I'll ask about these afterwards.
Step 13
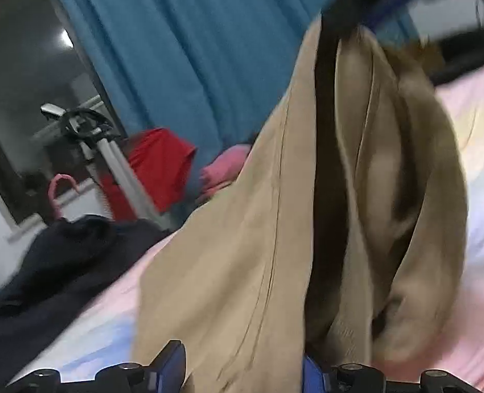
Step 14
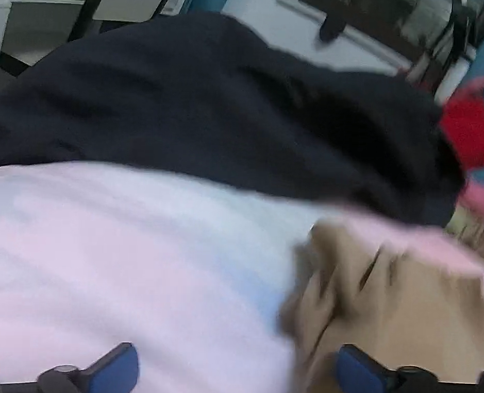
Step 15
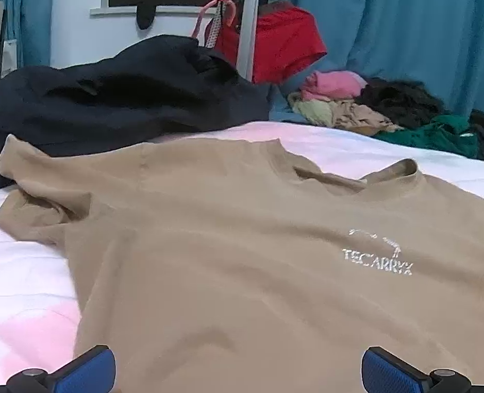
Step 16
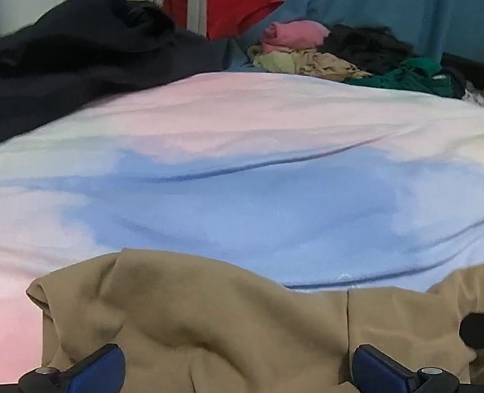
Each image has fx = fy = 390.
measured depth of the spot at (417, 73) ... 130 cm.
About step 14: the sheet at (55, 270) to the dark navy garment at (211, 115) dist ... 17 cm.
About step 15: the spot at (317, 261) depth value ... 28 cm.
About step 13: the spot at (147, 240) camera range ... 71 cm.
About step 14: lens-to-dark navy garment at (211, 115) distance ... 29 cm.
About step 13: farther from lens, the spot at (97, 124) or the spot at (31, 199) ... The spot at (31, 199).
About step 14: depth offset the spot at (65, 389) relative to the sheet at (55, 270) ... -9 cm.
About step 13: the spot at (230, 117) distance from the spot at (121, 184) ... 73 cm.
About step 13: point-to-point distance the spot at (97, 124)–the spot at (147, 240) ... 84 cm.
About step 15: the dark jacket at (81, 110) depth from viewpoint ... 44 cm.
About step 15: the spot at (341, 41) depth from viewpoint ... 153 cm.
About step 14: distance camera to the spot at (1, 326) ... 13 cm.
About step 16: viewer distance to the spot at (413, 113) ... 58 cm.
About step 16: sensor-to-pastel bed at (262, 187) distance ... 34 cm.
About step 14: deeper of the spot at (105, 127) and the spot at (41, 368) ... The spot at (105, 127).
